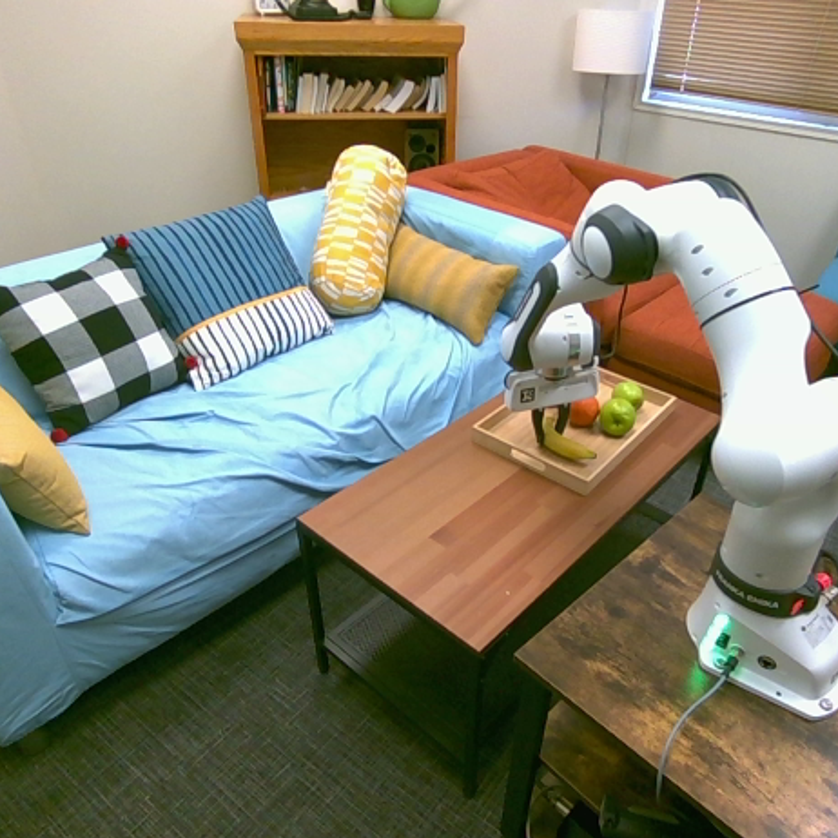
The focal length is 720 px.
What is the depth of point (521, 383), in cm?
141.5
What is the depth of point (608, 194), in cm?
100.5
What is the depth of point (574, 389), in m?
1.460
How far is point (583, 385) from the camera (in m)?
1.462
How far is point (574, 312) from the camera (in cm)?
129.3
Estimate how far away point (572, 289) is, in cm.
111.6
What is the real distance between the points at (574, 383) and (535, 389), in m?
0.084
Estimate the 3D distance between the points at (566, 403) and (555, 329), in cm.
25.3
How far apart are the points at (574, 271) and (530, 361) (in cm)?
20.6
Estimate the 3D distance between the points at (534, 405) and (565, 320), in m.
0.225
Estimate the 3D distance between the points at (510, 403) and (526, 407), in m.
0.038
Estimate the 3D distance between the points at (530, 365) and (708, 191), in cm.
44.8
